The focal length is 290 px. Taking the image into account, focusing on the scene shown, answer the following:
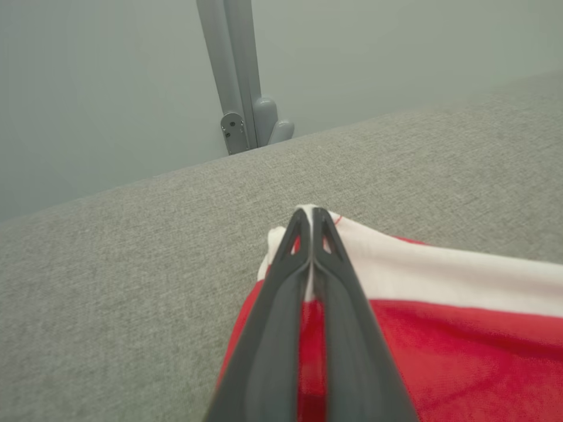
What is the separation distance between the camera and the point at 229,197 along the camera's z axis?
0.549 feet

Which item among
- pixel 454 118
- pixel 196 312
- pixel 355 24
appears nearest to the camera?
pixel 196 312

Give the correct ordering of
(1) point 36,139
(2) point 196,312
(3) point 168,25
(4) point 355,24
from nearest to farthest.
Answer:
(2) point 196,312, (3) point 168,25, (1) point 36,139, (4) point 355,24

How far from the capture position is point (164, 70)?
37.7 cm

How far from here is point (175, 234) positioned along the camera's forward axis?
0.148 m

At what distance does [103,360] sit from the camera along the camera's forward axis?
10.5 centimetres

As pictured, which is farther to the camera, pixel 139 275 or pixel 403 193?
pixel 403 193

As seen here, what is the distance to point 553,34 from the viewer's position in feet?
1.875

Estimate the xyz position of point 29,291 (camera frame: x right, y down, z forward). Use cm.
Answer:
(-11.1, 3.5, 12.9)

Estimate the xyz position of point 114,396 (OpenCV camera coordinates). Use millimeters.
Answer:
(-55, 61, 97)

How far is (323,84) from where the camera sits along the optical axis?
482mm

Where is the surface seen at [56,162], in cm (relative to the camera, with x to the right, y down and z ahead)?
(-31.6, -6.8, 41.2)

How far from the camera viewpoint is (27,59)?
1.047 feet

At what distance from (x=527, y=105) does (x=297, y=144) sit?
0.214m

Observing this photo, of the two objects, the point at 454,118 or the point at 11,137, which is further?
the point at 11,137

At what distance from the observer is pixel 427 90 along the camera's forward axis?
56.7cm

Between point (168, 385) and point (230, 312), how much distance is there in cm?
3.1

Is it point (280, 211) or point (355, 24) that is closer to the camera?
point (280, 211)

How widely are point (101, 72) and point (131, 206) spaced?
0.283 metres

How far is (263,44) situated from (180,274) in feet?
1.264

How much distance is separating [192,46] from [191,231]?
0.321 metres

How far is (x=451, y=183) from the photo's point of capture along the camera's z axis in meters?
0.159

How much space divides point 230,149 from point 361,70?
10.58 inches
